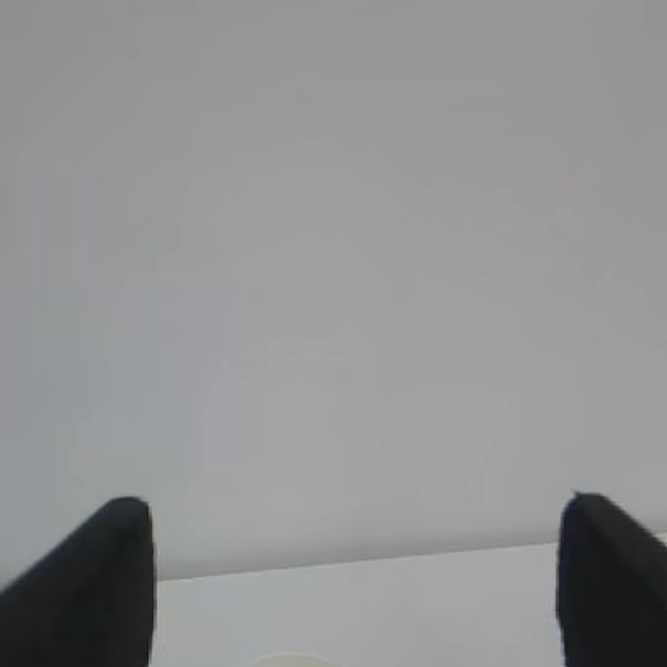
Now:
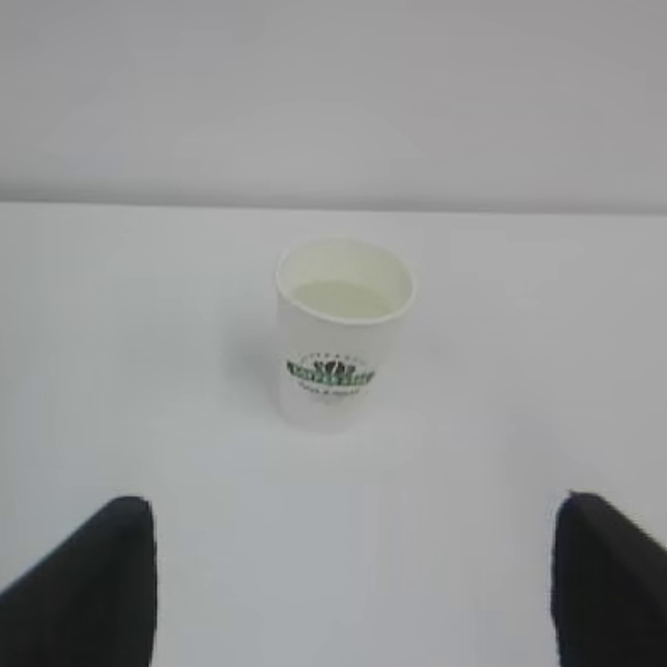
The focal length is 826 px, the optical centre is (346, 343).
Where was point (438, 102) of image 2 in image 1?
[275, 460]
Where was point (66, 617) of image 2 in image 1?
on the gripper
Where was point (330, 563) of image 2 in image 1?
out of view
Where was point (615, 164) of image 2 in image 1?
[468, 492]
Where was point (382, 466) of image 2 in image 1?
out of view
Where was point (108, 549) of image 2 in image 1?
on the gripper
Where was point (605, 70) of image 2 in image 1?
[437, 410]
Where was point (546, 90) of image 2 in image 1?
[383, 435]
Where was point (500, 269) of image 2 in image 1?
[364, 633]
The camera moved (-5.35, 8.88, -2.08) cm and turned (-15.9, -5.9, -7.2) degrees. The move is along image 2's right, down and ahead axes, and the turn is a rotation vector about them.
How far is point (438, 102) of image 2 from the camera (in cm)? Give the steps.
Match in image 1: (275, 460)
Lens distortion: small
With the camera's turn undone = (275, 460) rotated by (15.9, 5.9, 7.2) degrees = (361, 225)
Parallax in y = 225 - 102 = 123 px
Pixels from centre = 225 - 343 = -118 px
Depth = (focal length * move down - pixels from centre * move ahead) / parallax = (826 * 8.88 - (-118) * (-2.08)) / 123 = (7334.88 - 245.44) / 123 = 7089.44 / 123 = 57.6 cm
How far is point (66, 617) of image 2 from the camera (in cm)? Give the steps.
Match in image 1: it moves with the camera, so can't triangulate
Estimated depth ≈ 8.4 cm
